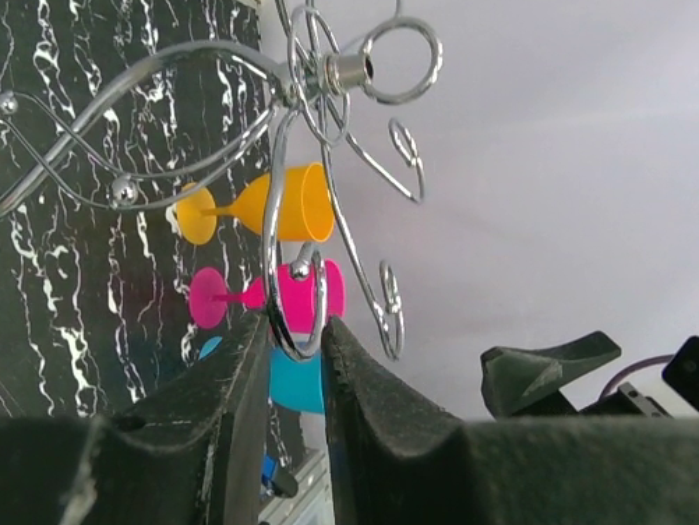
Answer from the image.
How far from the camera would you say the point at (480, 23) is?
72.9 centimetres

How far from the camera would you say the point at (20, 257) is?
42.9 centimetres

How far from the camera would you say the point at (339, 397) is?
9.0 centimetres

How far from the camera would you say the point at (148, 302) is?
56.7 centimetres

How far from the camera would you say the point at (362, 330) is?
85.2 centimetres

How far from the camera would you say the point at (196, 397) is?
8.5 centimetres

